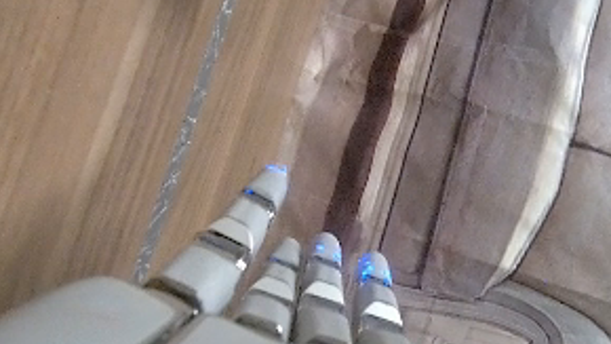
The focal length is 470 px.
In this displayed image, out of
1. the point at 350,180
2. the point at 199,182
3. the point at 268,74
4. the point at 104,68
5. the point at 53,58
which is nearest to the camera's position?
the point at 53,58

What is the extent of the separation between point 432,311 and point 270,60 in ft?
0.946

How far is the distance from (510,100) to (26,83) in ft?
1.493

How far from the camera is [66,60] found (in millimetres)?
185

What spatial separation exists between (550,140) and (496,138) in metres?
0.058

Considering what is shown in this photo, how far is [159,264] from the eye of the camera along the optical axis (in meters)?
0.312

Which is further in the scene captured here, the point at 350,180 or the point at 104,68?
the point at 350,180

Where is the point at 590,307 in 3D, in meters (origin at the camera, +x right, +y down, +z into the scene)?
(0.317, 0.137, 0.466)

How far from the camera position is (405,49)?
21.64 inches

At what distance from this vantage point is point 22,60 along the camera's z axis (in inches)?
6.50

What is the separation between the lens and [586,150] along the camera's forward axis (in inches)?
18.38

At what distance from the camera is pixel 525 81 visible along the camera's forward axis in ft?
1.640

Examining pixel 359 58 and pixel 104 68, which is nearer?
pixel 104 68

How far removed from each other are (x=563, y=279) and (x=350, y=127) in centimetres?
28.2

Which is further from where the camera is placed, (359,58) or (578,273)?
(359,58)

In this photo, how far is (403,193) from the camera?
0.493 meters

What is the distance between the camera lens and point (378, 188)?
0.502 metres

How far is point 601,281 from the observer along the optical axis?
0.456m

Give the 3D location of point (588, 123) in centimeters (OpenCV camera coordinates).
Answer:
(30.7, -4.9, 47.6)

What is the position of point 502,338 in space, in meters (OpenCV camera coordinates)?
(0.229, 0.178, 0.500)

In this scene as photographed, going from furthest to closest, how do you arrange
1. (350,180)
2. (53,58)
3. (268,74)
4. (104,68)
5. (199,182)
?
(350,180) → (268,74) → (199,182) → (104,68) → (53,58)

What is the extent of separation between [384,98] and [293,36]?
0.120m

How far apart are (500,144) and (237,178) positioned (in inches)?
10.83
